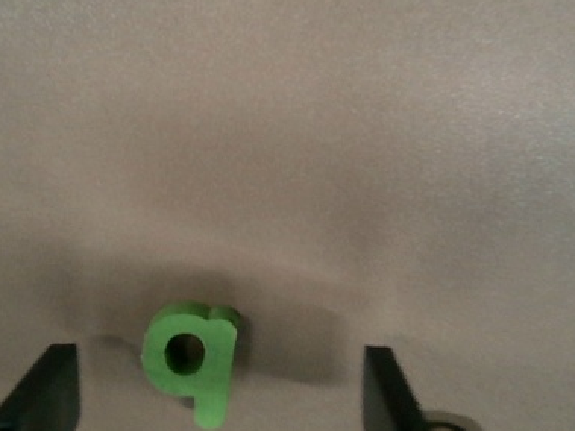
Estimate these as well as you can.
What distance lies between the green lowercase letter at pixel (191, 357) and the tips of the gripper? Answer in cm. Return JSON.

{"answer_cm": 1.3}

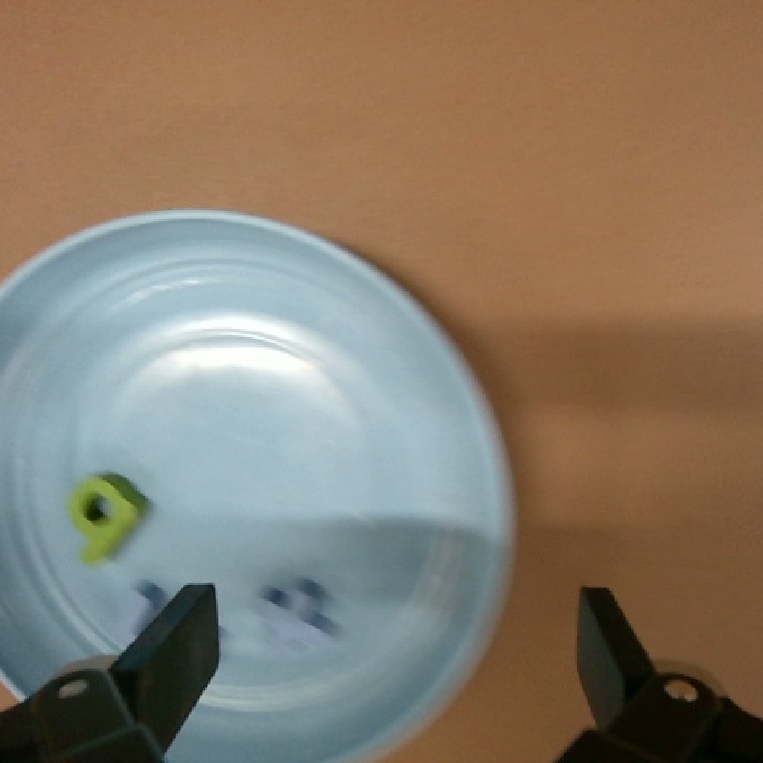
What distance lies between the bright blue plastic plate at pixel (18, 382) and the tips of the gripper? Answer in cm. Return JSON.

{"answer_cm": 15.9}

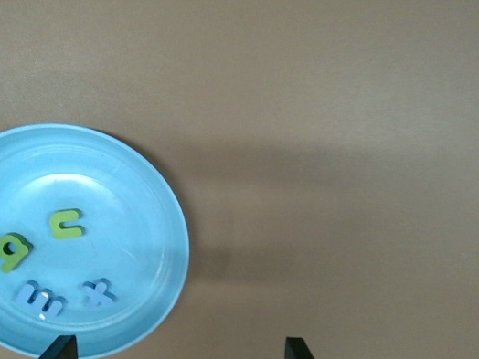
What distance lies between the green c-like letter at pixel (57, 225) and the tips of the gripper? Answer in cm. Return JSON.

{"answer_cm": 17.7}

